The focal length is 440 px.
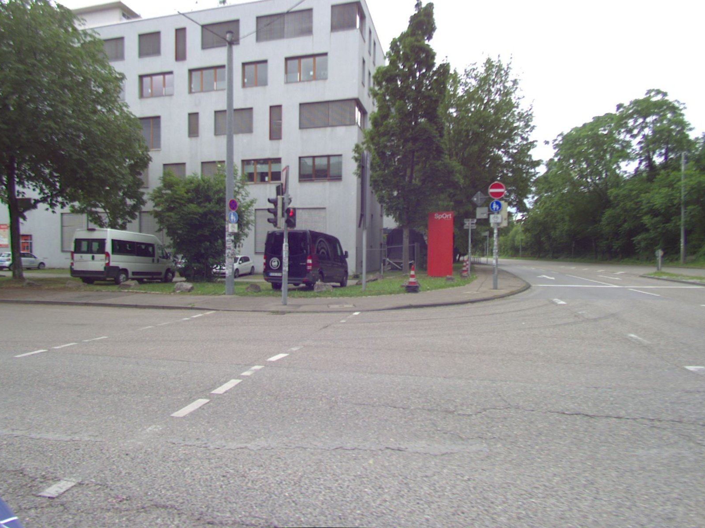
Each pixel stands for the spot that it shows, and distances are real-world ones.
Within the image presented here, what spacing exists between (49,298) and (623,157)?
53425 mm

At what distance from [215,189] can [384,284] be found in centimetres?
889

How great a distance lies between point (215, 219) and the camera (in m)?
19.8

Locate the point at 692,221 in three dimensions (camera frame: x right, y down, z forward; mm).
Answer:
(29047, -3541, 39955)

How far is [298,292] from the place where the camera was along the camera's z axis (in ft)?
54.4

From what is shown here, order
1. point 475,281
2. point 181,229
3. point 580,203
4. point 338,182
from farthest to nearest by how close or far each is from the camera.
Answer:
point 580,203 → point 338,182 → point 475,281 → point 181,229

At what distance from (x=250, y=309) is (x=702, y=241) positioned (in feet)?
146

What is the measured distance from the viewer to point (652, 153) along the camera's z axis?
156 feet

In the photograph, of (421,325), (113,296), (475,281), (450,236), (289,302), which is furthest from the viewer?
(450,236)

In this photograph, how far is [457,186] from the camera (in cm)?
2274

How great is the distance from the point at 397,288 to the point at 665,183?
3861 cm

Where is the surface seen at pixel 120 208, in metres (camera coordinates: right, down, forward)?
(-17.35, -4.04, 31.68)

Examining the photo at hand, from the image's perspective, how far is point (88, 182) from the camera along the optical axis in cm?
1988

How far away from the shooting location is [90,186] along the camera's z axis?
61.7ft

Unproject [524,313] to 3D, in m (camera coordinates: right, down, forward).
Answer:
(4.48, 1.25, 11.86)

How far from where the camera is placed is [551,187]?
59362 millimetres

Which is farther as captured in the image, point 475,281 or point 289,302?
point 475,281

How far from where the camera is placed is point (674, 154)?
146 ft

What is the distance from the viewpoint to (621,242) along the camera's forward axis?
177ft

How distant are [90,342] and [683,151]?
53411mm

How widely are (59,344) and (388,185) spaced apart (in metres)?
17.3

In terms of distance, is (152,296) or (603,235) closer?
(152,296)

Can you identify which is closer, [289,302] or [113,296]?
[289,302]
